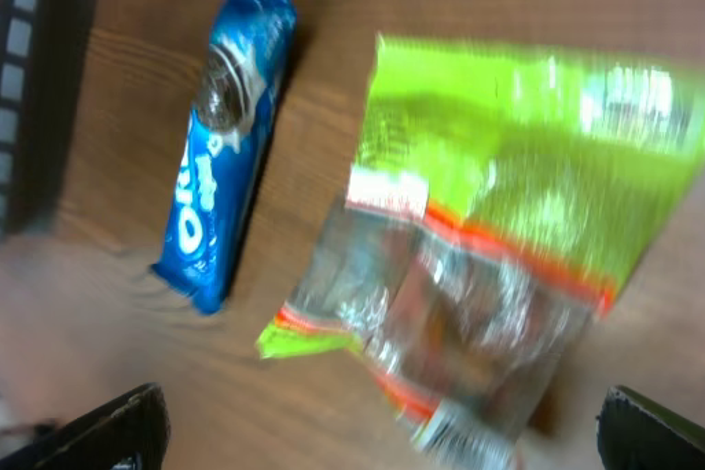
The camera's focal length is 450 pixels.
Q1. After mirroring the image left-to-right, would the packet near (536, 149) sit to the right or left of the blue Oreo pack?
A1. left

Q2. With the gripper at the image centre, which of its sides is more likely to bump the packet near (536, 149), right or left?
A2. right

